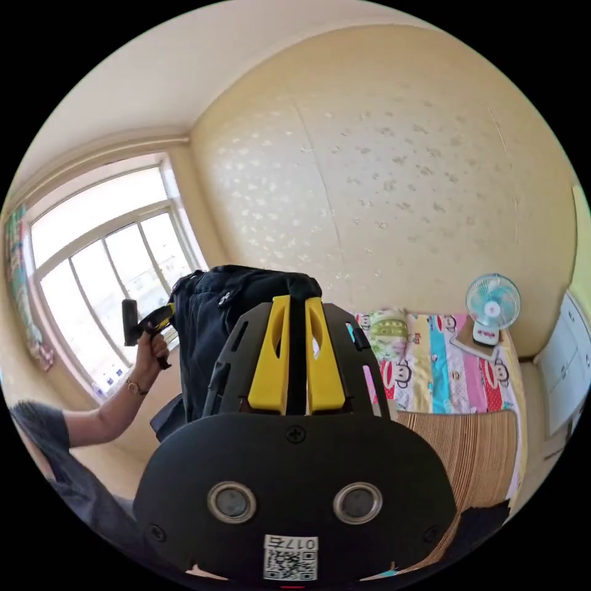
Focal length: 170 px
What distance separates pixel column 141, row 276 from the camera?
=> approx. 1.36 m
